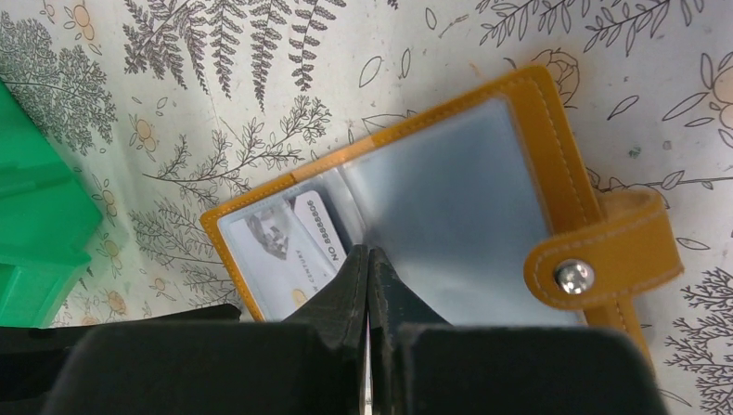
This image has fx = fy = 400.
In this image, which is closer: the spot at (574, 301) or the spot at (314, 9)? Answer in a sentence.
The spot at (574, 301) is closest.

which is deeper the spot at (128, 119) or the spot at (662, 377)
Answer in a sentence.
The more distant is the spot at (128, 119).

The spot at (708, 313) is how far from the camera? Tell me briefly.
Roughly 11.4 cm from the viewpoint.

Would the spot at (587, 208) be more than 5 cm from the camera in this shot?
yes

how far away is the spot at (693, 382) from the camera in this shot
Tell me briefly.
Close to 12.2 cm.

